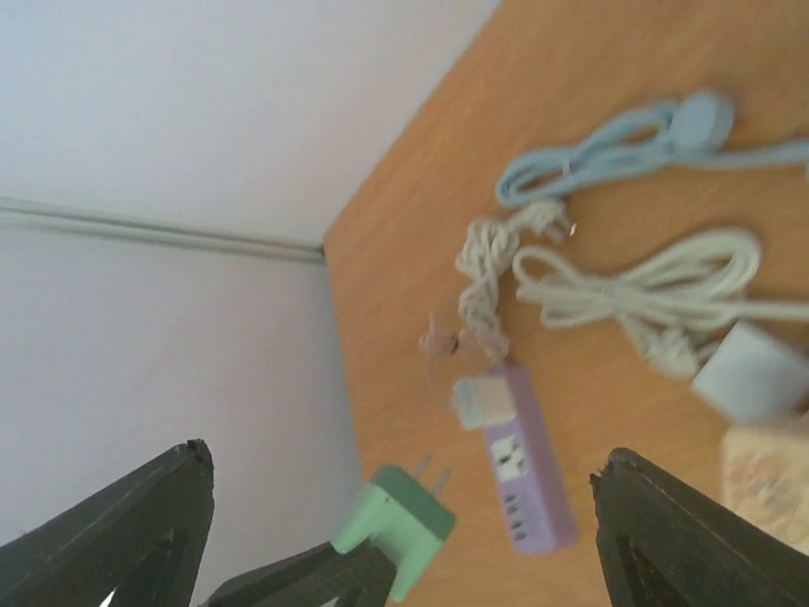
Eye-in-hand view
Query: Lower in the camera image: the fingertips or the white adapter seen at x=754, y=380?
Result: The fingertips.
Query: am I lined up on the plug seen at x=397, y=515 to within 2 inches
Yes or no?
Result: No.
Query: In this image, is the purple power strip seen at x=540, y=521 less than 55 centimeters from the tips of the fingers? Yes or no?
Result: Yes.
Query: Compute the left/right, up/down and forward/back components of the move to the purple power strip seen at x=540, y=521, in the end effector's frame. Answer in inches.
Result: 4.4 inches right, 10.5 inches down, 8.5 inches forward.
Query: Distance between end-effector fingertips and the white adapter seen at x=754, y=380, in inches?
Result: 11.1 inches.
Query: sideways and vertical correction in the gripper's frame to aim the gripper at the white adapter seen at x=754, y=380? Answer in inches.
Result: 8.1 inches right, 3.8 inches down.
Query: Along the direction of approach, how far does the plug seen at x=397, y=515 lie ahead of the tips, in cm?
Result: 8.4 centimeters.
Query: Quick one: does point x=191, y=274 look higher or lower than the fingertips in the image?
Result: Higher.
